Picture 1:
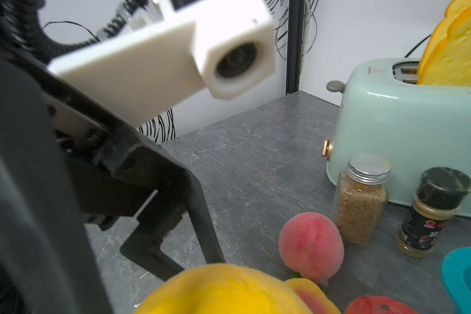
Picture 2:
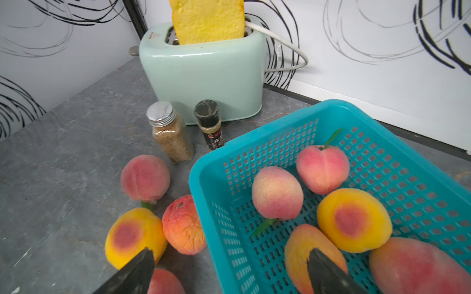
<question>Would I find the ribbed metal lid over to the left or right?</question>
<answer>left</answer>
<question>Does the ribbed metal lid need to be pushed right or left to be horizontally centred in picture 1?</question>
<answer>left</answer>
